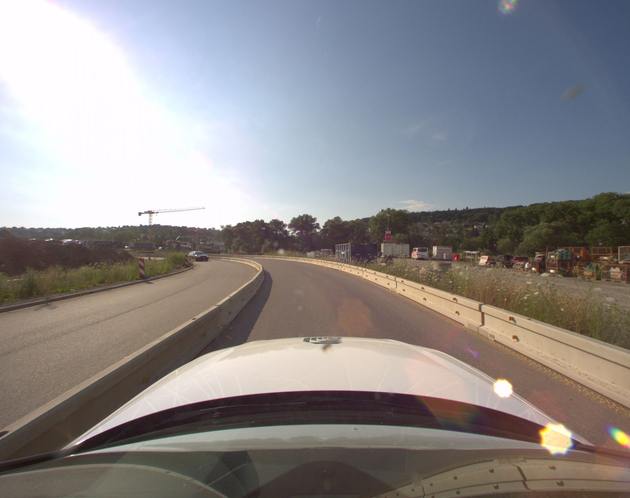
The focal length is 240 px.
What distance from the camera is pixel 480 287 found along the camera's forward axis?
5.83 meters

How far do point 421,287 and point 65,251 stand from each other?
96.3 feet

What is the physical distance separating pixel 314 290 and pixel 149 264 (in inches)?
574

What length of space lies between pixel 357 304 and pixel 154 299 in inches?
276

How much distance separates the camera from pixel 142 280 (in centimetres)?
1363

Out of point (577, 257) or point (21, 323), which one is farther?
point (577, 257)

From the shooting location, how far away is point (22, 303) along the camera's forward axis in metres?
7.57

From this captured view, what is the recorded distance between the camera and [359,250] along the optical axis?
21.7 metres

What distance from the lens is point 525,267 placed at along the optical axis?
65.3ft

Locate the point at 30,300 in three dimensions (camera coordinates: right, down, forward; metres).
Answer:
(-9.94, 1.80, 8.12)

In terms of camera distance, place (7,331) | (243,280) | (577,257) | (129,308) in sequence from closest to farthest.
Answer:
(7,331), (129,308), (243,280), (577,257)

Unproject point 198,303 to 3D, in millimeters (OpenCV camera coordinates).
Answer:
(-3624, 1651, 7044)

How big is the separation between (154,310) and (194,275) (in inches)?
409

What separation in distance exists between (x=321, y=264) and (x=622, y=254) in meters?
18.5

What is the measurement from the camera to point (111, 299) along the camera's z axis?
27.3ft

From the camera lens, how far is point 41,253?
62.5 ft

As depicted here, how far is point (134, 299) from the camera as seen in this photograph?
8.23 metres

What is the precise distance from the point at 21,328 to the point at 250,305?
4.94 m

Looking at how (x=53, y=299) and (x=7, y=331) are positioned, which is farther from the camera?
(x=53, y=299)

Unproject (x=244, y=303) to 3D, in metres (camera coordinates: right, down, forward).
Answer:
(-2.07, 1.51, 6.47)

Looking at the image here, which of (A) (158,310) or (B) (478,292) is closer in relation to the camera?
(B) (478,292)

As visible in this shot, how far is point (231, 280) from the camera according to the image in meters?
12.7

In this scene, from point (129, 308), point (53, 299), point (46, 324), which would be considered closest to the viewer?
point (46, 324)
